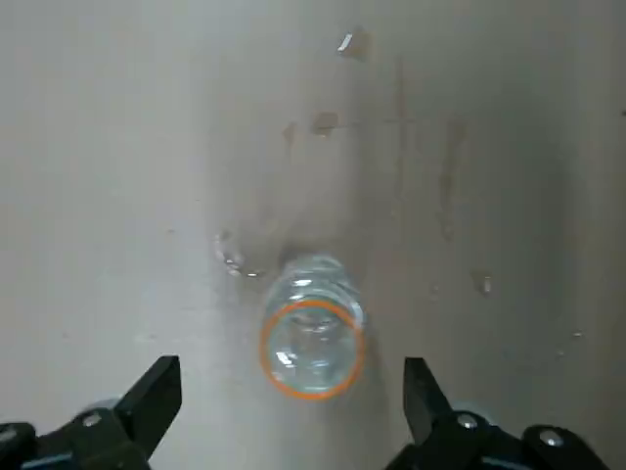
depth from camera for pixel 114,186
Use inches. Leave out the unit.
9.8
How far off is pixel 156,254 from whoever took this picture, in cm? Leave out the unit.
25.2
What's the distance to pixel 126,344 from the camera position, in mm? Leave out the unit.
258
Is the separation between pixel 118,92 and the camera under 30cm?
Yes
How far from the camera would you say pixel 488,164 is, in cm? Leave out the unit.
24.3
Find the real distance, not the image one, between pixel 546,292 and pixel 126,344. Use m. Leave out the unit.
0.285
